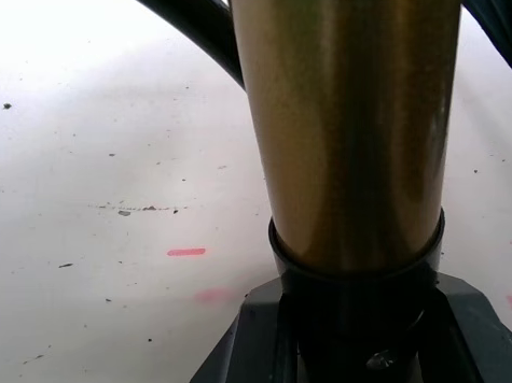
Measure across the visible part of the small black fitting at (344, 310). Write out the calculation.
Physical size ≈ 2.7 cm
Endpoints: (280, 314), (428, 306)
Size in pixels = sqrt((428 - 280)^2 + (314 - 306)^2) = 148 px
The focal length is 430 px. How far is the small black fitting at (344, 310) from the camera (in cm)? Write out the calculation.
Depth = focal length * physical size / size in pixels = 430 * 2.7 / 148 = 7.8 cm
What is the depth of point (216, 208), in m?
0.139
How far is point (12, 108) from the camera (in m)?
0.188
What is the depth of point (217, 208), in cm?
13.9
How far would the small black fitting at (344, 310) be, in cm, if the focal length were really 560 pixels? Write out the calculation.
Depth = focal length * physical size / size in pixels = 560 * 2.7 / 148 = 10.2 cm
